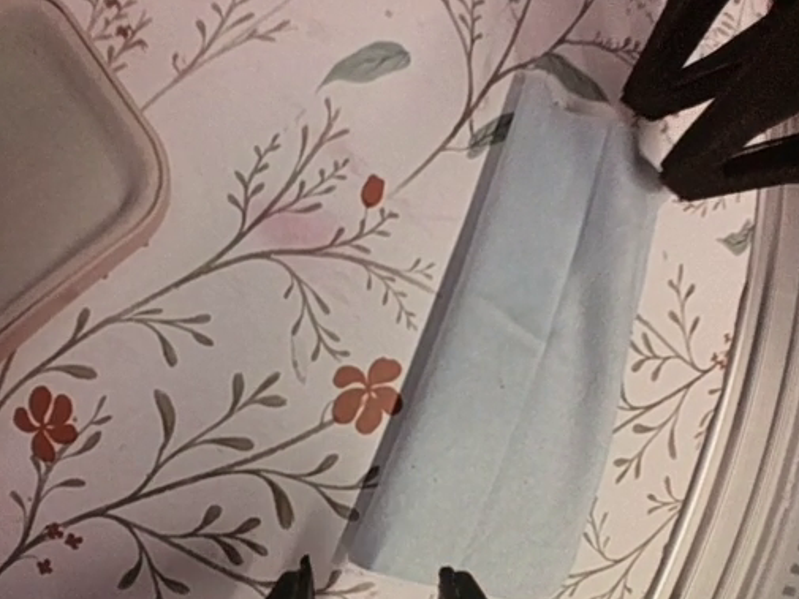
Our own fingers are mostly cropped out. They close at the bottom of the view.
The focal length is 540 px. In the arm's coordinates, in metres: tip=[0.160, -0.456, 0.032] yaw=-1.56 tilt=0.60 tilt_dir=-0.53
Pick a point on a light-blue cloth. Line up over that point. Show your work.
Light-blue cloth: at (500, 438)
Where the gripper would land: (338, 545)
Gap right in the image: about 0.043 m
Gap up in the image: about 0.024 m
Image right, in the arm's axes = (cos(yaw), sin(yaw)) = (cos(-1.56), sin(-1.56)) = (0.011, -1.000)
Image up, in the arm's axes = (-sin(yaw), cos(yaw)) = (1.000, 0.011)
Move = gap right * image right + gap up * image up = 0.043 * (0.011, -1.000) + 0.024 * (1.000, 0.011) = (0.024, -0.043) m
New position = tip + move = (0.160, -0.456) + (0.024, -0.043) = (0.184, -0.499) m
Length of the move = sqrt(0.024^2 + (-0.043)^2) = 0.049 m
Already lined up (within 0.02 m)? 0.049 >= 0.02, so no
